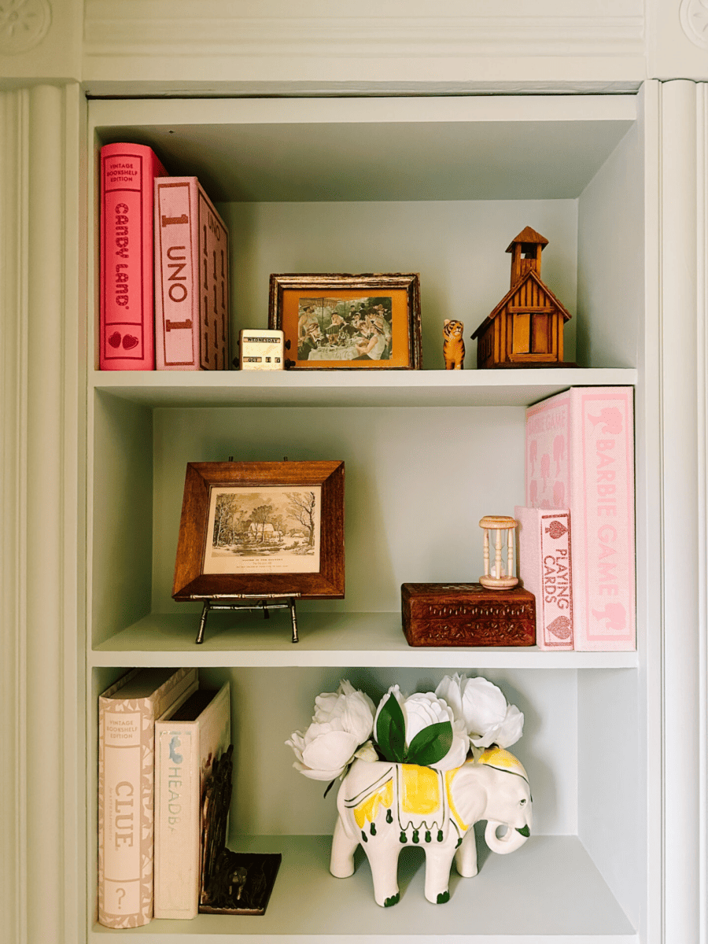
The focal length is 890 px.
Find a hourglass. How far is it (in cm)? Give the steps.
Position in the image: (497, 567)
Edge pixels: (499, 514), (499, 589)
Span in pixels = 589 − 514 = 75 px
Real span ≈ 9.9 cm
Depth = focal length × real span / span in pixels = 890 × 9.9 / 75 = 117.5 cm
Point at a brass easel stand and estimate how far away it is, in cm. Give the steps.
Position in the image: (247, 605)
Edge pixels: (189, 599), (293, 605)
Span in pixels = √((293 − 189)² + (605 − 599)²) = 104 px
Real span ≈ 13.5 cm
Depth = focal length × real span / span in pixels = 890 × 13.5 / 104 = 115.5 cm
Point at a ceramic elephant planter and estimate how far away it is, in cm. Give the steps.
Position in the image: (428, 817)
Edge pixels: (333, 838), (529, 794)
Span in pixels = √((529 − 333)² + (838 − 794)²) = 201 px
Real span ≈ 26.7 cm
Depth = focal length × real span / span in pixels = 890 × 26.7 / 201 = 118.2 cm
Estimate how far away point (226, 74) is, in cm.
105.0
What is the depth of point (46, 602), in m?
1.050
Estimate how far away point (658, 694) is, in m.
1.046
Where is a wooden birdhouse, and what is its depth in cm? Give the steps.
Position in the image: (523, 313)
Edge pixels: (515, 366), (534, 230)
Span in pixels = √((534 − 515)² + (366 − 230)²) = 137 px
Real span ≈ 18.1 cm
Depth = focal length × real span / span in pixels = 890 × 18.1 / 137 = 117.6 cm
